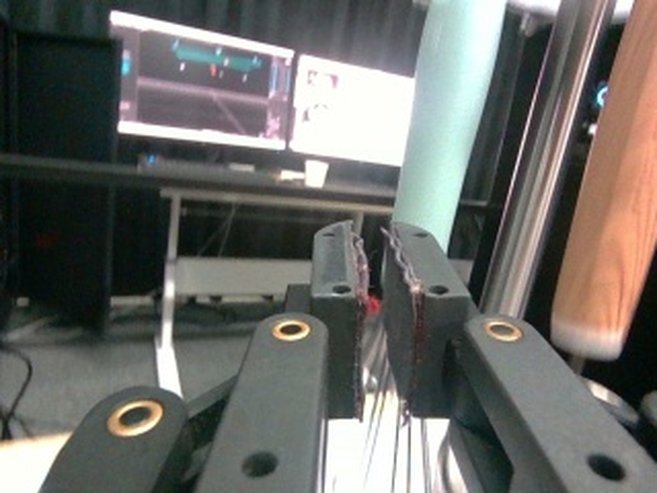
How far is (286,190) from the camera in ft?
3.761

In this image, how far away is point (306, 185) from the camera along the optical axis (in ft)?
3.881

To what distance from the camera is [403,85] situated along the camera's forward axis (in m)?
1.740

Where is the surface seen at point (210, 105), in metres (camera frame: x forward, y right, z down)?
(1.516, -0.402, -0.479)

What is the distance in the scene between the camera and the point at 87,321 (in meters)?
1.625

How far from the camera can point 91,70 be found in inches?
54.98

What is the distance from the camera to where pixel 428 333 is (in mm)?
77

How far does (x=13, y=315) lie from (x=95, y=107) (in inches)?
39.92

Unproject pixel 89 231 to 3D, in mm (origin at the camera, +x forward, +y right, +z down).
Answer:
(1546, -832, -54)

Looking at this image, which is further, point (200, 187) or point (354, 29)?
point (354, 29)

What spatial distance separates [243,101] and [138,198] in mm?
724

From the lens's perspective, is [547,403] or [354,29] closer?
[547,403]

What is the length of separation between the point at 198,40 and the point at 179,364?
1171mm

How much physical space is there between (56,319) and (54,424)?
0.689 m

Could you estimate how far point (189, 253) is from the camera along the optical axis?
192.8 centimetres

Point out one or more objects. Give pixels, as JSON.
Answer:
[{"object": "teal handle", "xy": [448, 114]}]

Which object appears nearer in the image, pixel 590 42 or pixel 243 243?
pixel 590 42

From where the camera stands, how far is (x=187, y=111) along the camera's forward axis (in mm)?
1491
